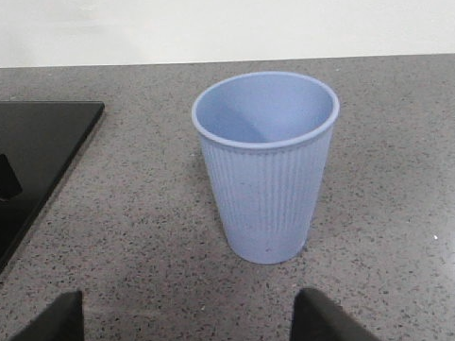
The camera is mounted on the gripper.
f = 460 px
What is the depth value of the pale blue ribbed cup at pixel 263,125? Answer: 30.6cm
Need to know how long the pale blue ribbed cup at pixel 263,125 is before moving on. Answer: 11.6cm
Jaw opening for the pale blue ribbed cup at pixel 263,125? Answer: 6.9cm
